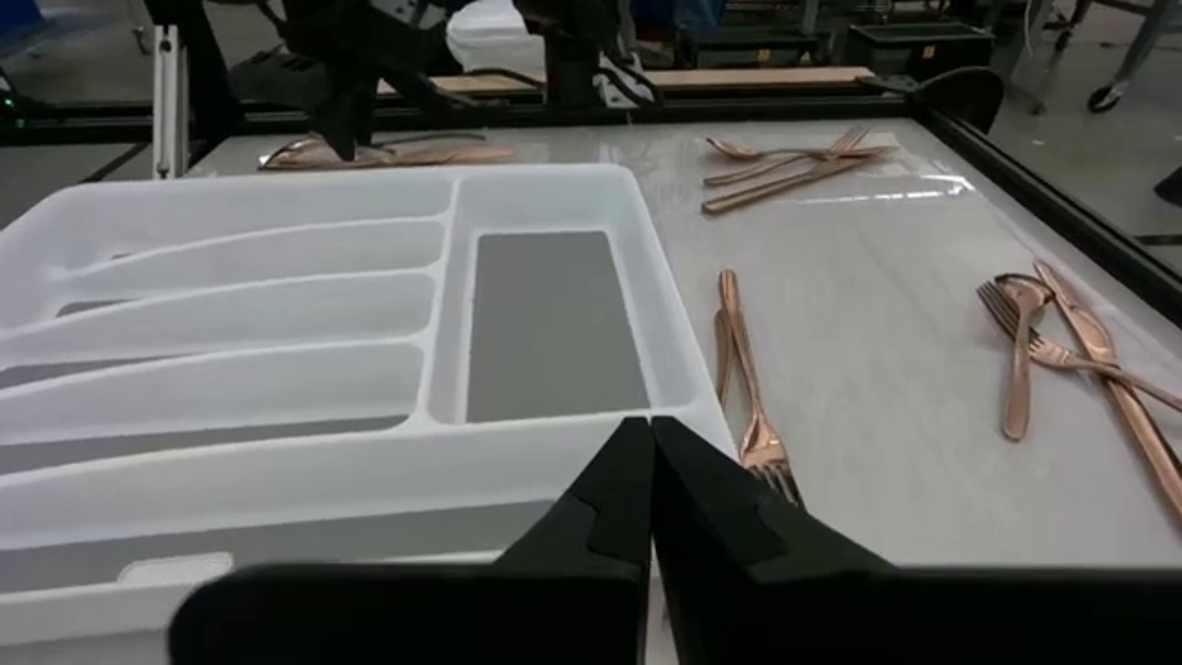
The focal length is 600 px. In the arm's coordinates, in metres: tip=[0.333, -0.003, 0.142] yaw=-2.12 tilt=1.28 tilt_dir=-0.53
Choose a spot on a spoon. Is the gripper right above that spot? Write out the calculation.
Spoon: at (1031, 294)
Where the gripper would land: below the image
Error right in the image ≈ 0.259 m
Error up in the image ≈ 0.238 m
Image right, in the arm's axes = (cos(yaw), sin(yaw)) = (cos(-2.12), sin(-2.12)) = (-0.522, -0.853)
Image up, in the arm's axes = (-sin(yaw), cos(yaw)) = (0.853, -0.522)
Move = error right × image right + error up × image up = 0.259 × (-0.522, -0.853) + 0.238 × (0.853, -0.522) = (0.068, -0.345) m
New position = tip + move = (0.333, -0.003) + (0.068, -0.345) = (0.401, -0.348) m
Length of the move = √(0.068² + (-0.345)²) = 0.352 m
Lined up (within 0.02 m)? 0.352 ≥ 0.02, so no
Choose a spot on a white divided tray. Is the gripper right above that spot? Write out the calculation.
White divided tray: at (329, 361)
Where the gripper would land: below the image
Error right in the image ≈ -0.143 m
Error up in the image ≈ 0.146 m
Image right, in the arm's axes = (cos(yaw), sin(yaw)) = (cos(-2.12), sin(-2.12)) = (-0.522, -0.853)
Image up, in the arm's axes = (-sin(yaw), cos(yaw)) = (0.853, -0.522)
Move = error right × image right + error up × image up = -0.143 × (-0.522, -0.853) + 0.146 × (0.853, -0.522) = (0.199, 0.046) m
New position = tip + move = (0.333, -0.003) + (0.199, 0.046) = (0.532, 0.043) m
Length of the move = √(0.199² + 0.046²) = 0.204 m
Lined up (within 0.02 m)? 0.204 ≥ 0.02, so no
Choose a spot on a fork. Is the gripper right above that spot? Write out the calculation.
Fork: at (1053, 353)
Where the gripper would land: below the image
Error right in the image ≈ 0.246 m
Error up in the image ≈ 0.189 m
Image right, in the arm's axes = (cos(yaw), sin(yaw)) = (cos(-2.12), sin(-2.12)) = (-0.522, -0.853)
Image up, in the arm's axes = (-sin(yaw), cos(yaw)) = (0.853, -0.522)
Move = error right × image right + error up × image up = 0.246 × (-0.522, -0.853) + 0.189 × (0.853, -0.522) = (0.033, -0.308) m
New position = tip + move = (0.333, -0.003) + (0.033, -0.308) = (0.366, -0.311) m
Length of the move = √(0.033² + (-0.308)²) = 0.310 m
Lined up (within 0.02 m)? 0.310 ≥ 0.02, so no
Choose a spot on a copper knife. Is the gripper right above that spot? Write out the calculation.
Copper knife: at (1085, 324)
Where the gripper would land: below the image
Error right in the image ≈ 0.282 m
Error up in the image ≈ 0.216 m
Image right, in the arm's axes = (cos(yaw), sin(yaw)) = (cos(-2.12), sin(-2.12)) = (-0.522, -0.853)
Image up, in the arm's axes = (-sin(yaw), cos(yaw)) = (0.853, -0.522)
Move = error right × image right + error up × image up = 0.282 × (-0.522, -0.853) + 0.216 × (0.853, -0.522) = (0.037, -0.353) m
New position = tip + move = (0.333, -0.003) + (0.037, -0.353) = (0.370, -0.356) m
Length of the move = √(0.037² + (-0.353)²) = 0.355 m
Lined up (within 0.02 m)? 0.355 ≥ 0.02, so no
